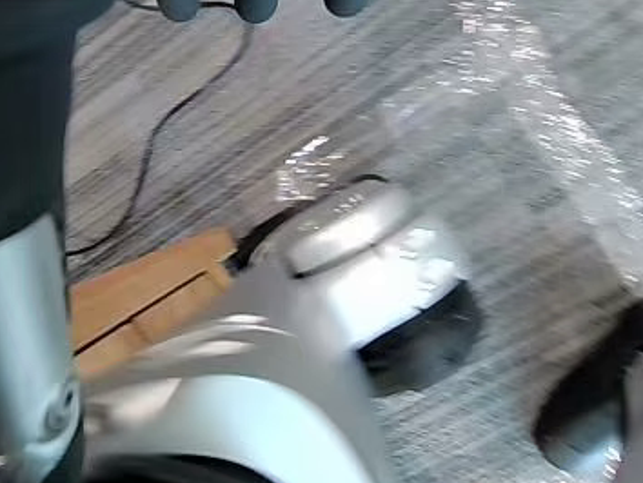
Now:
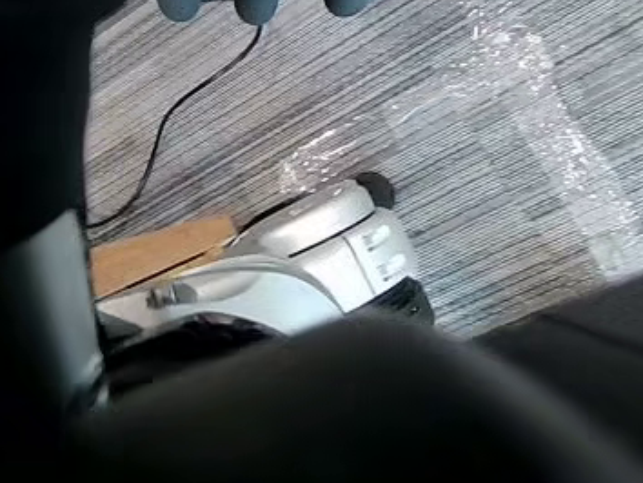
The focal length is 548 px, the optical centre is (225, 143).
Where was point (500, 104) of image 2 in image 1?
[498, 97]
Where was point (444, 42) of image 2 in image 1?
[437, 37]
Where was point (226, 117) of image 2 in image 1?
[217, 125]
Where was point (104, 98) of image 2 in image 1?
[88, 116]
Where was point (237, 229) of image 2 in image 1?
[236, 243]
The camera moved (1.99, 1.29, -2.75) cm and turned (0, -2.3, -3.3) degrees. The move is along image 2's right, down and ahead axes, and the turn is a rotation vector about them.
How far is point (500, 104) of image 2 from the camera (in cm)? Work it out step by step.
Same point in image 1: (498, 97)
Lens distortion: small
Without the rotation = (498, 97) rotated by (0, 2.3, 3.3) degrees = (528, 113)
Disparity in x = 528 - 500 = 28 px
Pixels from centre = 528 - 225 = 303 px
Depth = (focal length × move right - pixels from centre × move ahead) / disparity = (548 × 1.99 - 303 × (-2.75)) / 28 = (1090.52 - (-833.25)) / 28 = 1923.77 / 28 = 68.7 cm
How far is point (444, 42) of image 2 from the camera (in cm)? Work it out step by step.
Same point in image 1: (437, 37)
Lens distortion: small
Without the rotation = (437, 37) rotated by (0, 2.3, 3.3) degrees = (469, 48)
Disparity in x = 469 - 444 = 25 px
Pixels from centre = 469 - 225 = 244 px
Depth = (focal length × move right - pixels from centre × move ahead) / disparity = (548 × 1.99 - 244 × (-2.75)) / 25 = (1090.52 - (-671)) / 25 = 1761.52 / 25 = 70.5 cm
